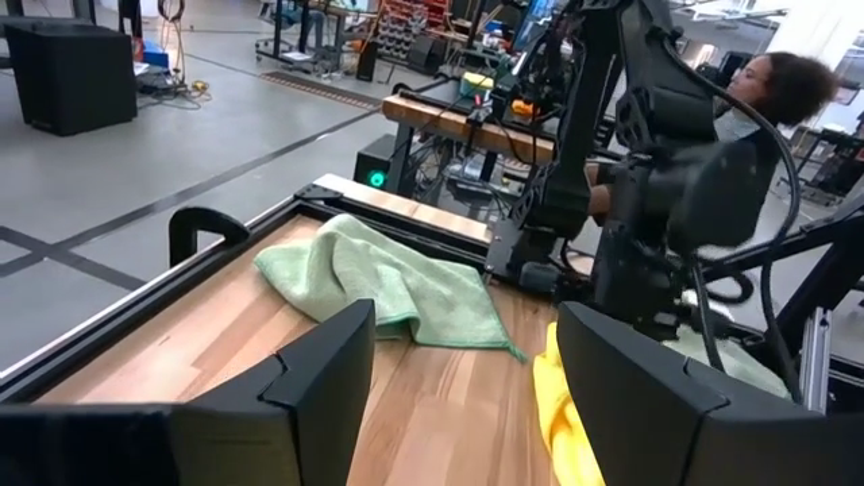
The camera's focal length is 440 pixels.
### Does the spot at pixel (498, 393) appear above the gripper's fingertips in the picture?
No

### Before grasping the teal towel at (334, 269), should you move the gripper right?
No

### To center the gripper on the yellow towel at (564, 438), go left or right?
right

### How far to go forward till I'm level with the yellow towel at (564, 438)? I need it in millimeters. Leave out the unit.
217

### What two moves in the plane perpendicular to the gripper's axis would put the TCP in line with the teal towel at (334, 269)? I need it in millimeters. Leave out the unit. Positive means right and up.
(-125, -137)

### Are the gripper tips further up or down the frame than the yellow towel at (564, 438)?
Up

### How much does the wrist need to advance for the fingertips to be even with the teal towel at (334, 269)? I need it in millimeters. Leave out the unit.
358

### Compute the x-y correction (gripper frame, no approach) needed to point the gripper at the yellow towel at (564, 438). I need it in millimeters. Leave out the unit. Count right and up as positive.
(107, -244)

